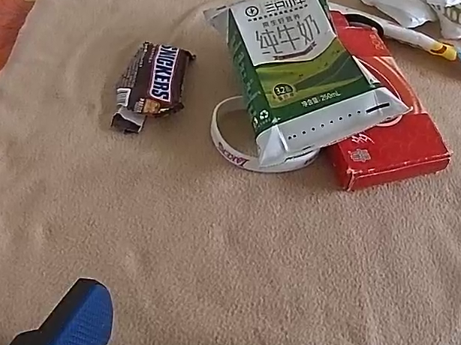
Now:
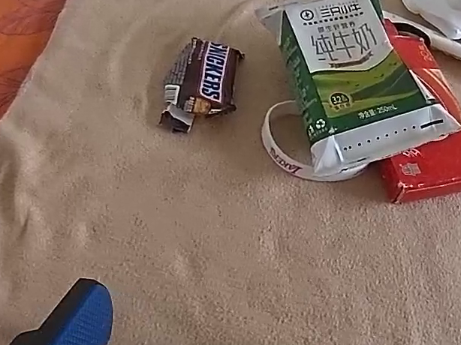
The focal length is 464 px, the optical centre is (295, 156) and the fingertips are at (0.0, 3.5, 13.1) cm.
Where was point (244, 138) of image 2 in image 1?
[194, 136]
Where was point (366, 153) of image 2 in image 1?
[312, 141]
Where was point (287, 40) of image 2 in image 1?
[233, 38]
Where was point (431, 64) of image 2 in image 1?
[383, 52]
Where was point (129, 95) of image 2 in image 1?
[84, 101]
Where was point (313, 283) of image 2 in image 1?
[263, 274]
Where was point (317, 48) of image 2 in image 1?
[261, 42]
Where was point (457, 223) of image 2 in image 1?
[414, 209]
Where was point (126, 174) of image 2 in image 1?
[80, 176]
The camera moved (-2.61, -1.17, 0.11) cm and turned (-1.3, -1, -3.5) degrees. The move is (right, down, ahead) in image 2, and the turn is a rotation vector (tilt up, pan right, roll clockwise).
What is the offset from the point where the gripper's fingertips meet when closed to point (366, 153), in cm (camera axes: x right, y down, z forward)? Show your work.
Same point in image 1: (312, 141)
Lens distortion: small
With the camera's turn undone = (312, 141) rotated by (1.3, 1, 3.5) degrees = (321, 132)
Parallax in x = 321 − 366 = -45 px
Pixels from centre = 321 − 295 = 26 px
Depth = (focal length × move right − pixels from centre × move ahead) ÷ parallax = (464 × (-2.61) − 26 × 0.11) ÷ (-45) = (-1211.04 − 2.86) ÷ (-45) = -1213.9 ÷ (-45) = 27.0 cm
Right of the camera = (x − centre x) × depth ÷ focal length = (366 − 295) × 27.0 ÷ 464 = 4.1 cm
Down from the camera = (y − centre y) × depth ÷ focal length = (153 − 156) × 27.0 ÷ 464 = -0.2 cm
From the fingertips = (right, down, depth) − fingertips = (4.1, -0.2, 27.0) − (0.0, 3.5, 13.1) = (4.1, -3.7, 13.9) cm
Is that point where the fingertips would close? no
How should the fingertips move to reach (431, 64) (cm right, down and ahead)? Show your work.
Same point in image 1: (383, 52)
Lens distortion: too large to triangulate
Depth ≈ 34.1 cm
Right of the camera ≈ 10.4 cm
Down from the camera ≈ -7.1 cm
From the fingertips = (right, down, depth) − fingertips = (10.4, -7.1, 34.1) − (0.0, 3.5, 13.1) = (10.4, -10.6, 21.0) cm
Is that point where the fingertips would close? no
